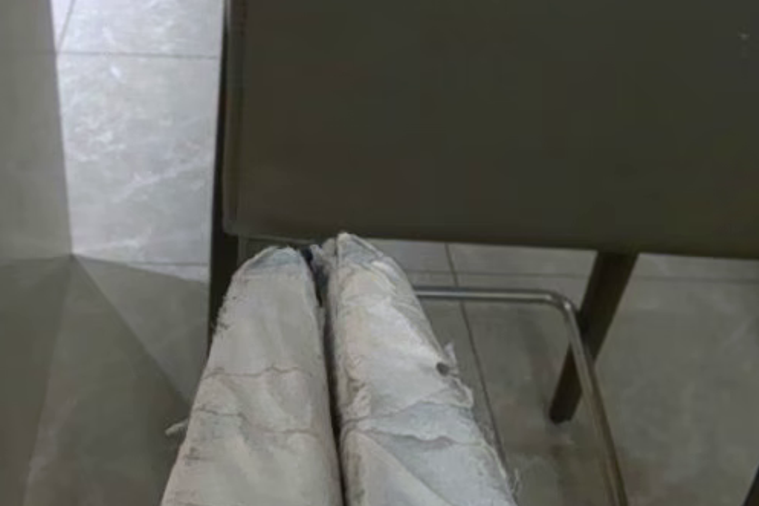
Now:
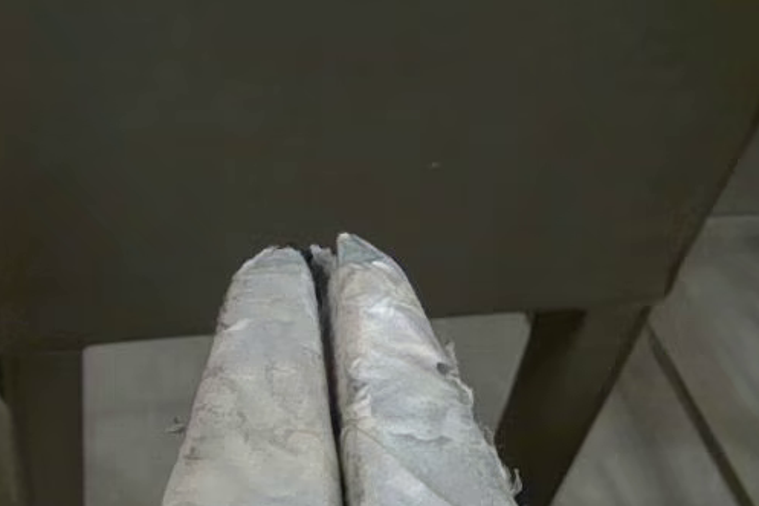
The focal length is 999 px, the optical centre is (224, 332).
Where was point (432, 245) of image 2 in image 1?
[728, 145]
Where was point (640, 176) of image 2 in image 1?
out of view
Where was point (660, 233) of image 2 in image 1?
out of view
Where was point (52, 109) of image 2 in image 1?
out of view
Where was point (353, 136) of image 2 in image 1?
out of view
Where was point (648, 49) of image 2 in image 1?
out of view
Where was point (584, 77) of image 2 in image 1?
out of view
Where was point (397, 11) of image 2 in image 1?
out of view
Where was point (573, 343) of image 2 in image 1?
out of view
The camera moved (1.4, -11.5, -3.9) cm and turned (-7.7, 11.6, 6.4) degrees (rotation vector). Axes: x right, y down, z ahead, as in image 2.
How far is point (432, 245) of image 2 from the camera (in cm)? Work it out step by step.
Match in image 1: (728, 145)
Lens distortion: small
Corrected for the turn = (728, 145) rotated by (7.7, -11.6, -6.4) degrees = (479, -22)
Shift in y = -22 - 245 = -267 px
Pixels from centre = -22 - 332 = -354 px
Depth = (focal length * move down - pixels from centre * move ahead) / shift = (999 * (-11.5) - (-354) * (-3.9)) / (-267) = (-11488.5 - 1380.6) / (-267) = -12869.1 / (-267) = 48.2 cm
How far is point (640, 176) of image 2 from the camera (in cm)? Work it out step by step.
Match in image 1: out of view, so can't triangulate
Estimated depth ≈ 47.3 cm
